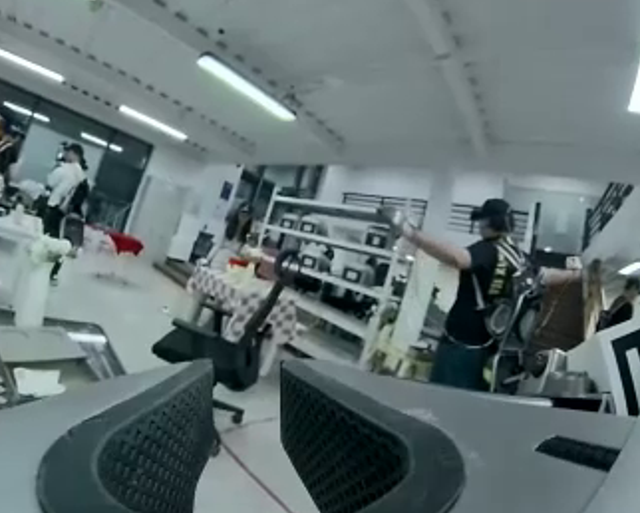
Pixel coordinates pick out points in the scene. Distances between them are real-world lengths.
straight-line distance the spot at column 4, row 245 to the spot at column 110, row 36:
2.60 m
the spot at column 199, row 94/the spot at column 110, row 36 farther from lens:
The spot at column 199, row 94
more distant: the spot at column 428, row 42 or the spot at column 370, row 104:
The spot at column 370, row 104
